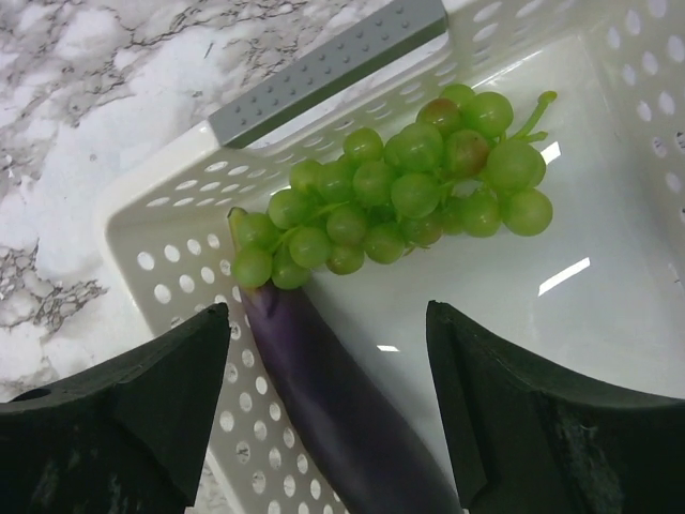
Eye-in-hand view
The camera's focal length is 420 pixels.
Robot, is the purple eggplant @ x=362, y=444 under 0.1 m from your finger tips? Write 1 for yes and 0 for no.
1
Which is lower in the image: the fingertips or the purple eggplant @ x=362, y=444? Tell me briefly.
The purple eggplant @ x=362, y=444 is lower in the image.
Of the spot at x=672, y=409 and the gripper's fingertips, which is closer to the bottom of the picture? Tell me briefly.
The spot at x=672, y=409 is nearer the bottom of the picture than the gripper's fingertips.
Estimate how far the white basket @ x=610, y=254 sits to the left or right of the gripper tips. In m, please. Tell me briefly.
0.126 m to the right, roughly.
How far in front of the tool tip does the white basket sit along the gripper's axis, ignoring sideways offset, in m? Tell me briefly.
0.041 m or so.
